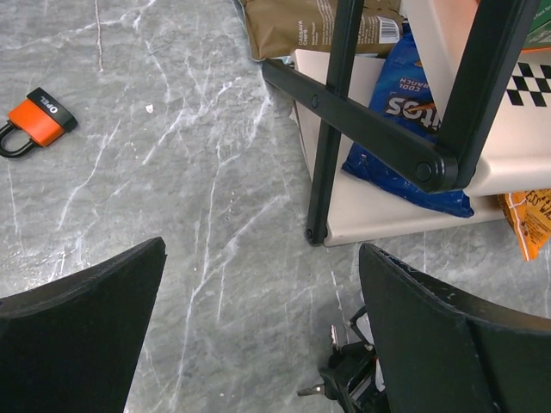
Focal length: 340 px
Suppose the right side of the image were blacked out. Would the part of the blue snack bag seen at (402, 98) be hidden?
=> yes
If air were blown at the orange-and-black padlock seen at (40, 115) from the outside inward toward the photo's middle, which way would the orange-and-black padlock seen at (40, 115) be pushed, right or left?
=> right
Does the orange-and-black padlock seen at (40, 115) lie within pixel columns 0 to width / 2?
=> yes
